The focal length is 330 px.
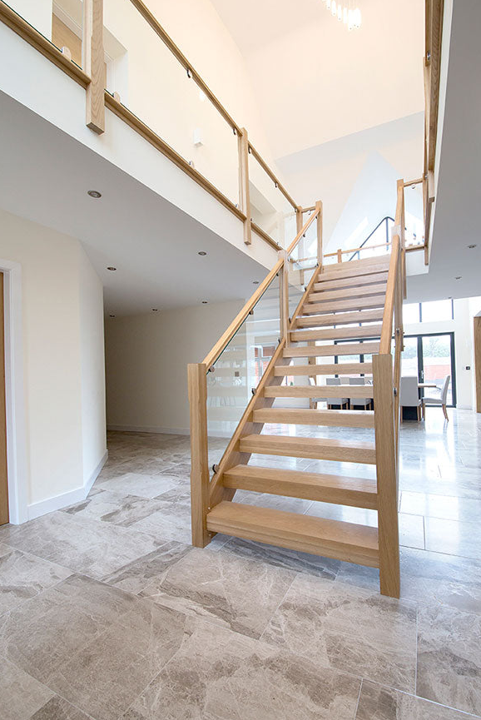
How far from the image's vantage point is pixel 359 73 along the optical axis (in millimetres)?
7310

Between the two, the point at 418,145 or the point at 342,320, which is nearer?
the point at 342,320

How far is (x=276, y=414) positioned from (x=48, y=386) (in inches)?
87.3

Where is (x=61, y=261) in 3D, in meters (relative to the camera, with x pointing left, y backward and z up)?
(1.79, -3.55, 0.98)

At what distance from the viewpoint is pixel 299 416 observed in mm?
2596

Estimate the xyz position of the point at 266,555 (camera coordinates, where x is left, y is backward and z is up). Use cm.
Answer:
(-18, -215, -130)

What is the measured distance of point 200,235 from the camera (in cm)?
375

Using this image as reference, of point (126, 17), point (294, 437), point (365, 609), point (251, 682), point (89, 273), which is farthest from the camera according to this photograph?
point (89, 273)

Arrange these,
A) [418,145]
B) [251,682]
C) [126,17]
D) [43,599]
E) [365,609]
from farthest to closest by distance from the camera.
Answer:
[418,145], [126,17], [43,599], [365,609], [251,682]

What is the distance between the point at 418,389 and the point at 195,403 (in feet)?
21.1

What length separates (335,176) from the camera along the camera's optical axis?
8.92 m

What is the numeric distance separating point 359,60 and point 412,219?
3975 millimetres

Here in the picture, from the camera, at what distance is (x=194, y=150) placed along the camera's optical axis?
515cm

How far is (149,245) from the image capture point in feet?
13.1

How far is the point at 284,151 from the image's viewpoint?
8.64m

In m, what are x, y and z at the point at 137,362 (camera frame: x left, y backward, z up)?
(2.41, -8.15, -0.09)

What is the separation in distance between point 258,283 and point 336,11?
4.16 metres

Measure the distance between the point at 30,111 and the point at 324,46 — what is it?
7.92 metres

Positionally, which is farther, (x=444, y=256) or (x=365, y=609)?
(x=444, y=256)

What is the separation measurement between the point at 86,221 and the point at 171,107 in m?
2.57

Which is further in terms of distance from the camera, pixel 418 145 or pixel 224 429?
pixel 418 145

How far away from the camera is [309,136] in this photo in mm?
8270

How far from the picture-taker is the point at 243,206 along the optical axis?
4.29 m
